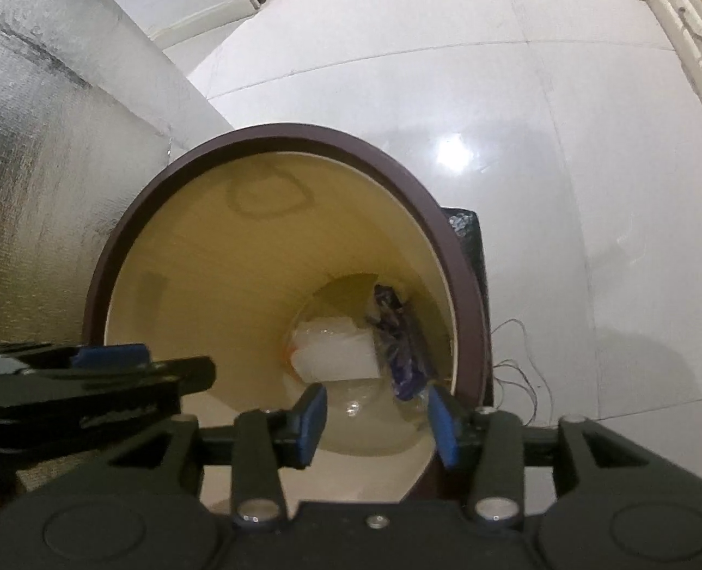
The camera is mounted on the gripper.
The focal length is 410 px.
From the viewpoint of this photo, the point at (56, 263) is 0.297 m away.
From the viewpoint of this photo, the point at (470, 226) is 0.442 m away.
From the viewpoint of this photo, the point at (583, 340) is 0.595 m away.
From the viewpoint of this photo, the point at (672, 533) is 0.037 m away.
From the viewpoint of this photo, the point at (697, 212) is 0.560 m away.
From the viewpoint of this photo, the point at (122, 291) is 0.244 m away.
